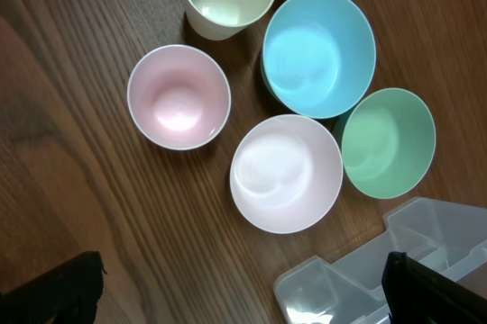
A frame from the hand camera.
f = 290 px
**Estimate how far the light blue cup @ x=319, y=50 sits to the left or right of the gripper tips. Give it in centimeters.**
right 8.3 cm

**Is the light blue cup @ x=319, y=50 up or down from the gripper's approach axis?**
up

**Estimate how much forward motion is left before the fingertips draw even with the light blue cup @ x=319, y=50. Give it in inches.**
about 10.8 in

